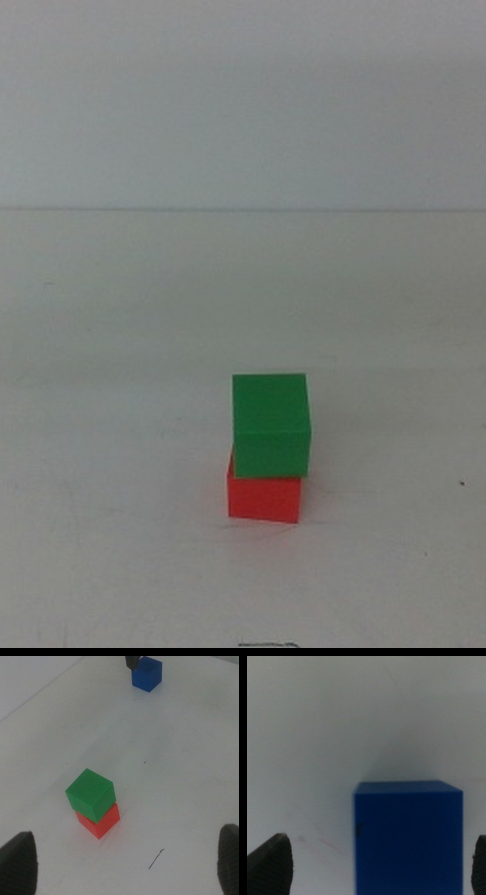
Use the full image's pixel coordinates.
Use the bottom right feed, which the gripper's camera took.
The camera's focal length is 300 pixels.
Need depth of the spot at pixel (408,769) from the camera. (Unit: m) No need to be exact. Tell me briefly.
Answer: About 0.18 metres.
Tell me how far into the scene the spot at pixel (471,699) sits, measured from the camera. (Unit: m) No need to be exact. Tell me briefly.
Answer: Looks like 0.18 metres.
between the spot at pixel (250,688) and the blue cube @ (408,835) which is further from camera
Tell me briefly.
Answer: The farther one is the spot at pixel (250,688).
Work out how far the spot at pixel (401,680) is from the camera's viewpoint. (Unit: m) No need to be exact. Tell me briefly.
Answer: Depth: 0.18 metres.
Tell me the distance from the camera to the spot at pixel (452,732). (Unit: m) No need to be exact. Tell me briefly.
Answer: 0.18 metres.
